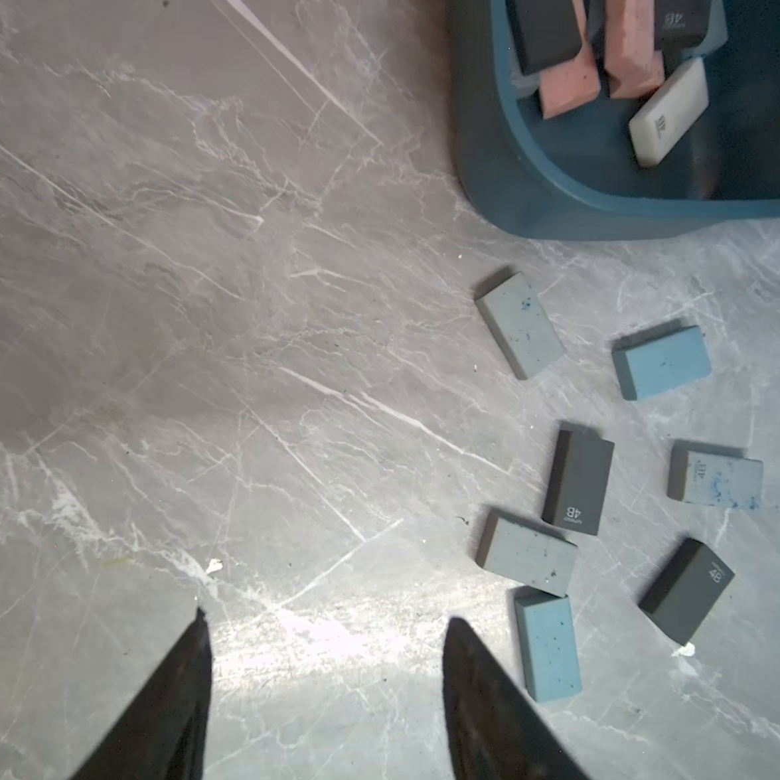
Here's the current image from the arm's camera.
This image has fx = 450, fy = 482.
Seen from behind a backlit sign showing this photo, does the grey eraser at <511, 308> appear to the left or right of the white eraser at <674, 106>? right
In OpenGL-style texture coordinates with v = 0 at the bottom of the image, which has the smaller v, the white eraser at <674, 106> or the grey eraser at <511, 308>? the grey eraser
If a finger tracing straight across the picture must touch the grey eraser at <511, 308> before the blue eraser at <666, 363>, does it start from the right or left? left
